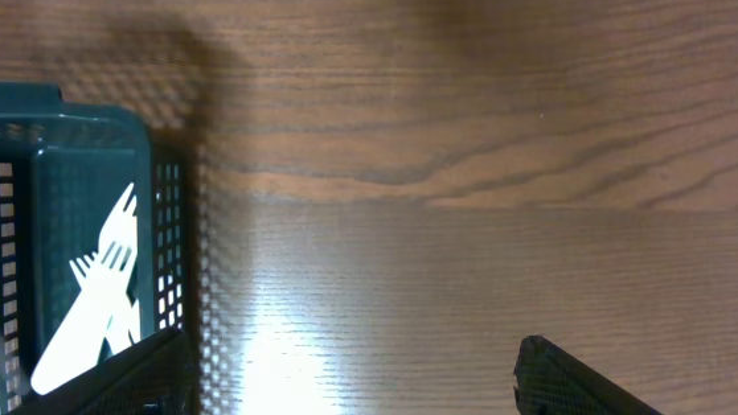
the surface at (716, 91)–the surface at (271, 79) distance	11.5 inches
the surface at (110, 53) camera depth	10.7 inches
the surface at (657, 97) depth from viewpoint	11.4 inches
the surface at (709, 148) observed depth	11.5 inches
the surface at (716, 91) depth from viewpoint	11.4 inches
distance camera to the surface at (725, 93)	11.4 inches
